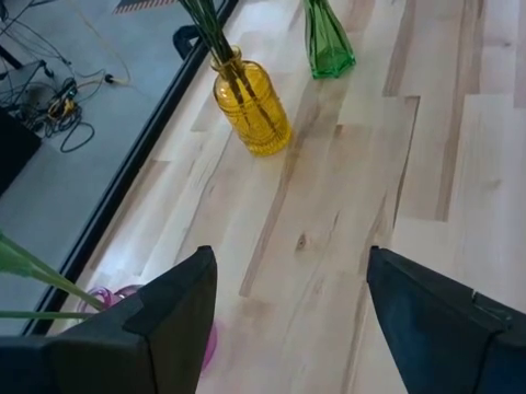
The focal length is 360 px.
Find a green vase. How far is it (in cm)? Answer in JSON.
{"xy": [330, 53], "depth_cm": 44.5}
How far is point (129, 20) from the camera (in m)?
3.058
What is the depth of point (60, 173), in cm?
221.3
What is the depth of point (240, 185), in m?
0.429
